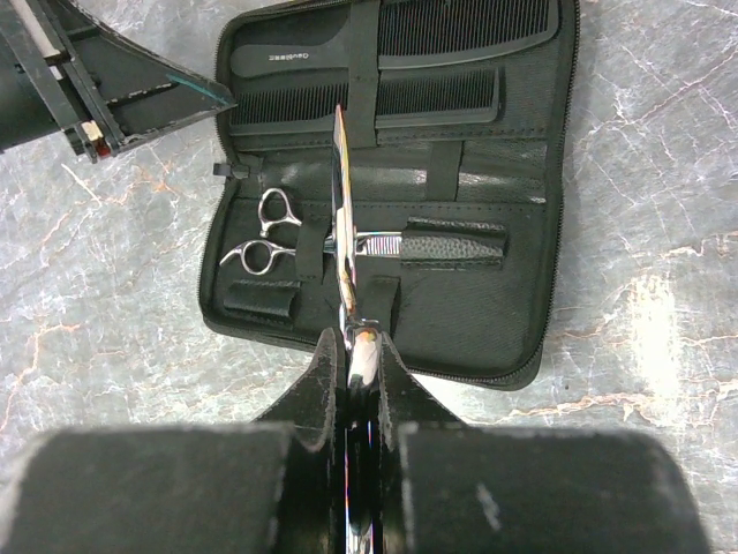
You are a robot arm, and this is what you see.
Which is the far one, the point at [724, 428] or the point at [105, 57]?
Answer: the point at [105, 57]
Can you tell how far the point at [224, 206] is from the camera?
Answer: 31.1 cm
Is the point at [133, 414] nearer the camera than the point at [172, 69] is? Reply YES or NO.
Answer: NO
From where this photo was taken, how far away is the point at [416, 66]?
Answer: 23.8 cm
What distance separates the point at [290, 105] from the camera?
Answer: 27.5 cm
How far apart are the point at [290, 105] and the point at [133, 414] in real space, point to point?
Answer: 29.8 cm
